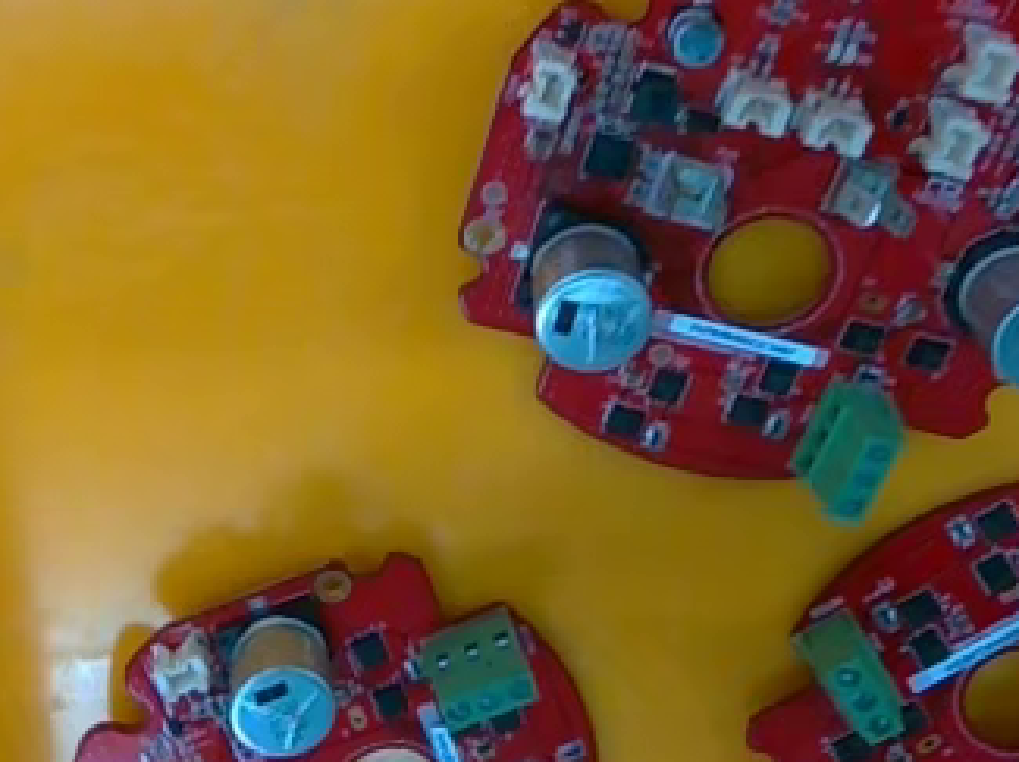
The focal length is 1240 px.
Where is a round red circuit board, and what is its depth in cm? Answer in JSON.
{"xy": [819, 17], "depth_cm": 16.3}
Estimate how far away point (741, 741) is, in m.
0.219
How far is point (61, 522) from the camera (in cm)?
20.3
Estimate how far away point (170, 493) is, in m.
0.201
